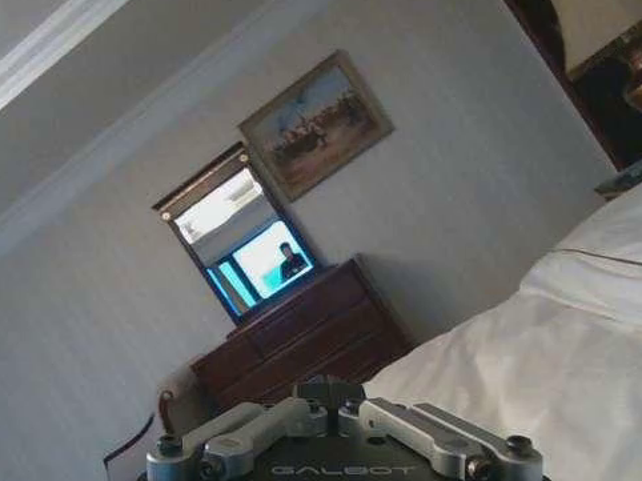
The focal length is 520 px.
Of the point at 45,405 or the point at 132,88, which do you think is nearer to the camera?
the point at 132,88

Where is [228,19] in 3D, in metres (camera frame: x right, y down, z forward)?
(-0.541, -1.286, 3.081)

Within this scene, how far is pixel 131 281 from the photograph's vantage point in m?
3.436

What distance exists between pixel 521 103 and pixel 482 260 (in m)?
0.951

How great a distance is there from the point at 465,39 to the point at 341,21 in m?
0.746

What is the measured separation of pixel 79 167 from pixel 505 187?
2688 millimetres

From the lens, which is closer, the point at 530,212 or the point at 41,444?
the point at 530,212

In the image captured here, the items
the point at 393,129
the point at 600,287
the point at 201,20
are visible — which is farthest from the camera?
the point at 393,129

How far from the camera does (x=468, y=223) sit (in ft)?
10.522

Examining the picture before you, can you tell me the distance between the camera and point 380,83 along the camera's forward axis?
3.236 m

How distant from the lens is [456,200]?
3210mm

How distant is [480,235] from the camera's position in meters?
3.202

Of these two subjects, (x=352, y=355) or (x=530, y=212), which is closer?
(x=352, y=355)

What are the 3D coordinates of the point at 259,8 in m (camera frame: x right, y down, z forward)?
(-0.374, -1.386, 3.179)

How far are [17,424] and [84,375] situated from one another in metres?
0.656

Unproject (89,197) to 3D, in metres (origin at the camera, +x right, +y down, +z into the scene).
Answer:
(-1.550, -0.285, 3.442)

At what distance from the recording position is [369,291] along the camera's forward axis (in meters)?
2.808

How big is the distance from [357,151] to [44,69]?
1.753m

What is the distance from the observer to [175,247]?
11.144 ft

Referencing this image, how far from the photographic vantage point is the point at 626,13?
177.8cm

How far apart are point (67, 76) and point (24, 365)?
6.966ft

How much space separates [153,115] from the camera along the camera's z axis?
10.942 feet

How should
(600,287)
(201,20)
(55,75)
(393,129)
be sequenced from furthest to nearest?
(393,129) > (201,20) > (55,75) > (600,287)
